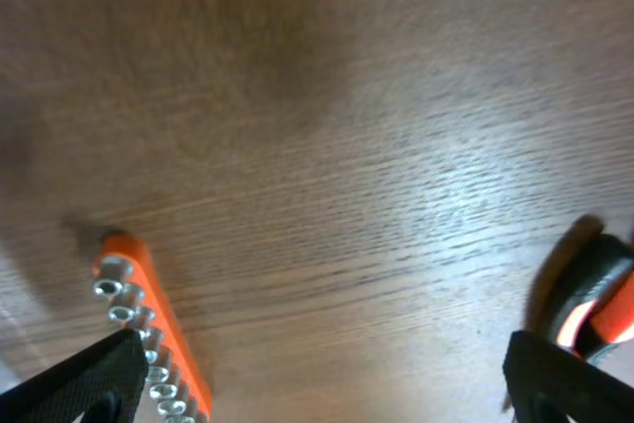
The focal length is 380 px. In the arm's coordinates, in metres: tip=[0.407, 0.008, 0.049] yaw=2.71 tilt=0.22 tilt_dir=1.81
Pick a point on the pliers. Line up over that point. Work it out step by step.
Pliers: at (622, 291)
Where the gripper would land: (302, 215)
Gap right in the picture ≈ 0.152 m
Gap up in the picture ≈ -0.052 m
Picture right, in the arm's axes = (cos(yaw), sin(yaw)) = (cos(2.71), sin(2.71)) = (-0.908, 0.418)
Picture up, in the arm's axes = (-sin(yaw), cos(yaw)) = (-0.418, -0.908)
Move = gap right * picture right + gap up * picture up = 0.152 * (-0.908, 0.418) + (-0.052) * (-0.418, -0.908) = (-0.116, 0.111) m
Goal = tip + move = (0.407, 0.008) + (-0.116, 0.111) = (0.291, 0.119) m
Length of the move = sqrt((-0.116)^2 + 0.111^2) = 0.161 m
Lined up before moving (within 0.02 m)? 0.161 >= 0.02, so no
